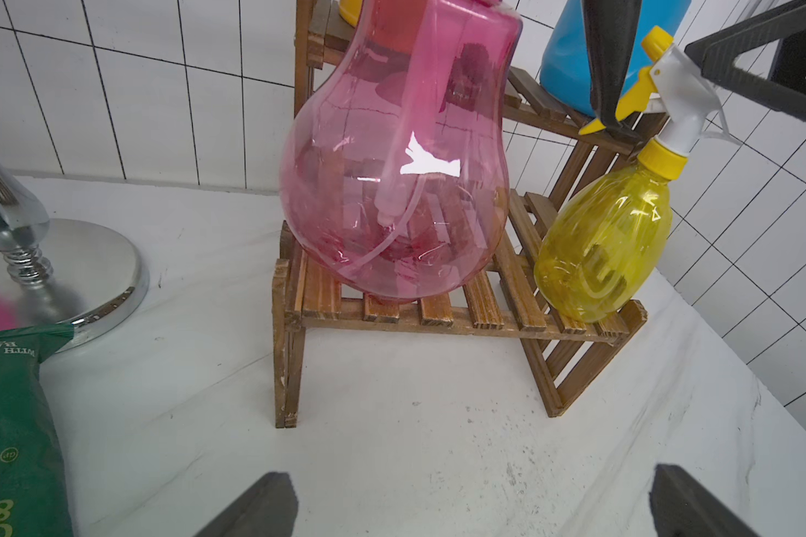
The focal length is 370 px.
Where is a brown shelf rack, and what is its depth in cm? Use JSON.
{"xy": [427, 315], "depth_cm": 25.7}
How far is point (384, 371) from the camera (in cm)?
38.8
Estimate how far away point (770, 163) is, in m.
0.630
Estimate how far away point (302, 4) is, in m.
0.224
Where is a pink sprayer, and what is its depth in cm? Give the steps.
Position in the image: (398, 172)
Endpoints: (321, 87), (506, 172)
Size in pixels = sqrt((506 - 321)^2 + (172 - 87)^2) = 204 px
True size ≈ 11.1 cm
Distance = focal length * true size / size in pixels = 370 * 11.1 / 204 = 20.1 cm
